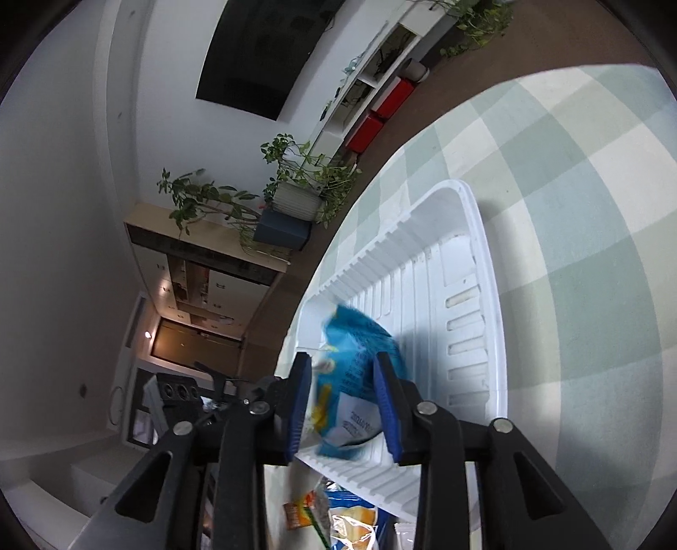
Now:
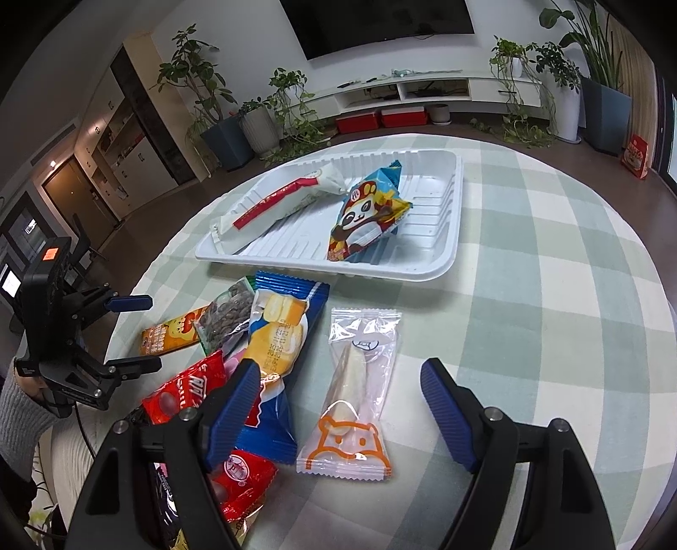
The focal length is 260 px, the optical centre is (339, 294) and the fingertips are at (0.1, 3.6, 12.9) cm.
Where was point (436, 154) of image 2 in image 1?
[433, 202]
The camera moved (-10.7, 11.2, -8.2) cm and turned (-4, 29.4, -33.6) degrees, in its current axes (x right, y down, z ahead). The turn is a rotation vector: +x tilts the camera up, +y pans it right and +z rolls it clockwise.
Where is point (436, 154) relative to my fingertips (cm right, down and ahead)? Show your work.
Match in image 1: (433, 202)
Lens distortion: too large to triangulate
Depth by eye ≈ 25.5 cm
Right of the camera ≈ 11.2 cm
Down from the camera ≈ -16.3 cm
From the fingertips = (right, down, depth) − fingertips = (11.2, -16.3, 25.5) − (0.1, 3.6, 12.9) = (11.1, -19.9, 12.6) cm
Would the fingertips close on that exact spot? no
